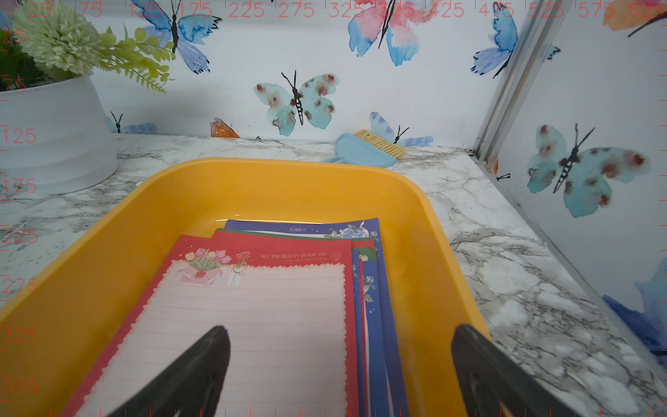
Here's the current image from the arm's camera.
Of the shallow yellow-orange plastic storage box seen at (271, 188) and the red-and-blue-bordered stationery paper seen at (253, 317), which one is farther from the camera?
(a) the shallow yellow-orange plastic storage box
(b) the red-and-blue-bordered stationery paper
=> a
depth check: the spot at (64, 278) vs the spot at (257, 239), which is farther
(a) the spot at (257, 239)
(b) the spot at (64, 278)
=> a
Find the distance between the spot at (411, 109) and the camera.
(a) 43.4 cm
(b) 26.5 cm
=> a
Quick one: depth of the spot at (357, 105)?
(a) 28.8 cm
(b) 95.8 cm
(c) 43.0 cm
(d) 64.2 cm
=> c
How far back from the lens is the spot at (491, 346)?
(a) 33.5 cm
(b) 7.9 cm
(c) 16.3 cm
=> b
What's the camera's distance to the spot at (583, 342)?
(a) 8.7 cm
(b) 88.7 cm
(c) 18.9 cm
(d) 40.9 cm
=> c
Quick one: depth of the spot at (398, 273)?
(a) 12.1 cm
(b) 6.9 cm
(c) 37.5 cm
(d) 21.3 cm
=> d
